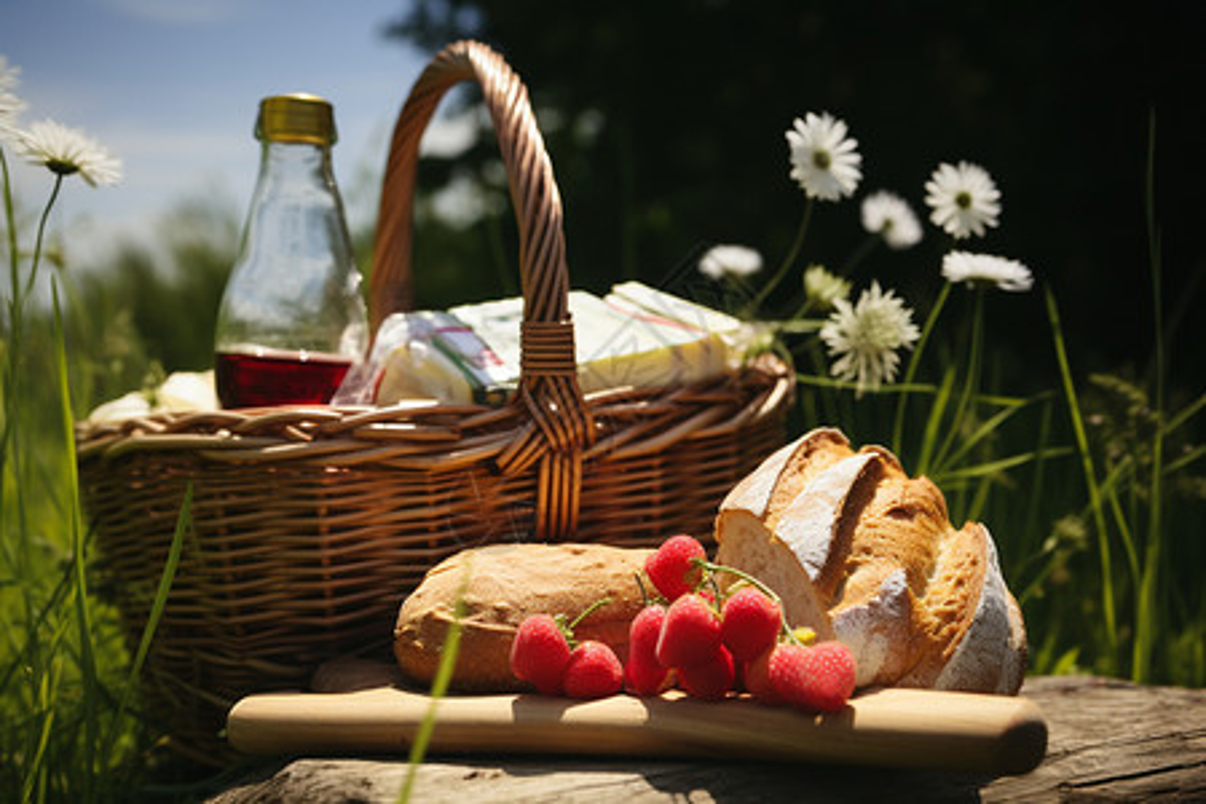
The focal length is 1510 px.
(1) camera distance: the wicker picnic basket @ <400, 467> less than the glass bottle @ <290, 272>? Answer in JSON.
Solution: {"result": true}
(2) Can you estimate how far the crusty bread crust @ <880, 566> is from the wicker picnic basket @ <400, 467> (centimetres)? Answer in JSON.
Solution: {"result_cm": 24.1}
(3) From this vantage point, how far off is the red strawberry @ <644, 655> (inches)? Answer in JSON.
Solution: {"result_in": 26.0}
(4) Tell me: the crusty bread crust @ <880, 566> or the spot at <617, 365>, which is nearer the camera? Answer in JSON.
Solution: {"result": "crusty bread crust @ <880, 566>"}
